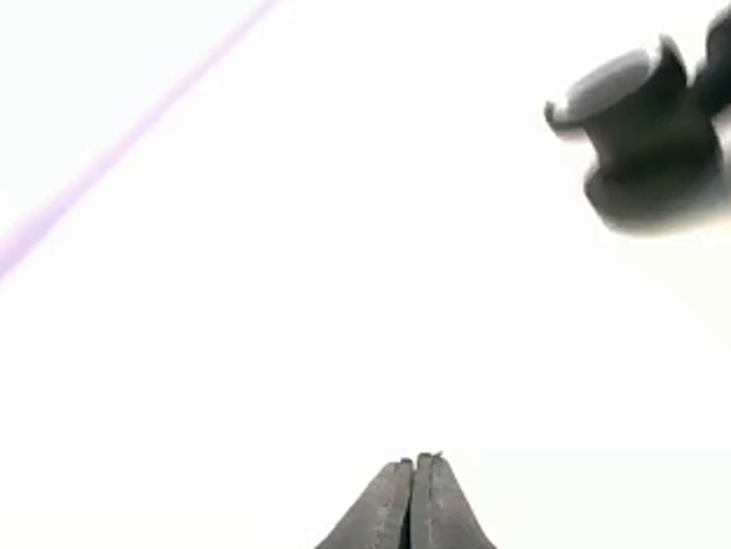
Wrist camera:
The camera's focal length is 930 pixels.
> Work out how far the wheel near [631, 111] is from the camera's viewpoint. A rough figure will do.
304 millimeters.
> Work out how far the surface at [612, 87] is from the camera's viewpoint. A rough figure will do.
308 millimeters.
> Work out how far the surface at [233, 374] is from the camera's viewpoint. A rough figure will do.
402 millimeters.
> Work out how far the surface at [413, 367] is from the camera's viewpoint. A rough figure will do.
349 millimeters.
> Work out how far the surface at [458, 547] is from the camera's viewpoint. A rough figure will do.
102 millimeters.
